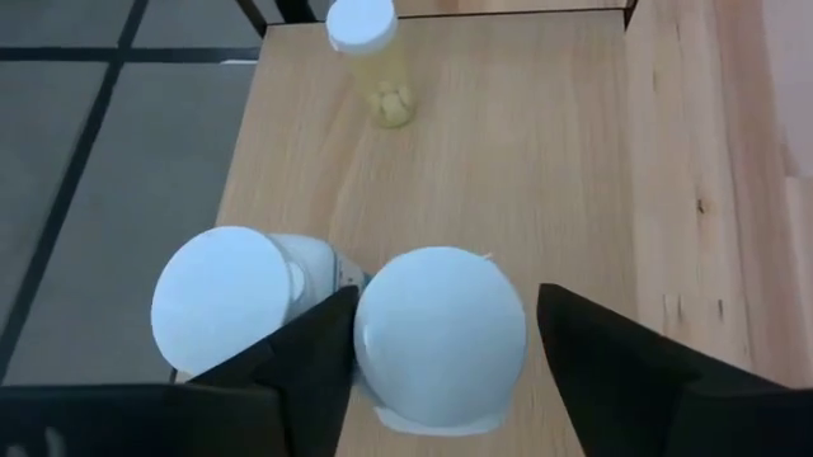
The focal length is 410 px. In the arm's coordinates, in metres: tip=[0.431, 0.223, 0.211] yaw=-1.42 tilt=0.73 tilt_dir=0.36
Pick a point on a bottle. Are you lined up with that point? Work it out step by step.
Bottle: pixel (362, 19)
Spot straight below the gripper: (448, 304)
Offset right in the picture ≈ -0.028 m
Offset up in the picture ≈ 0.107 m
Picture right, in the arm's axes = (cos(yaw), sin(yaw)) = (cos(-1.42), sin(-1.42)) = (0.150, -0.989)
Picture up, in the arm's axes = (-sin(yaw), cos(yaw)) = (0.989, 0.150)
Move = offset right × picture right + offset up × picture up = -0.028 × (0.150, -0.989) + 0.107 × (0.989, 0.150) = (0.102, 0.044) m
New position = tip + move = (0.431, 0.223) + (0.102, 0.044) = (0.533, 0.267) m
Length of the move = √(0.102² + 0.044²) = 0.111 m
Lined up (within 0.02 m)? 0.111 ≥ 0.02, so no
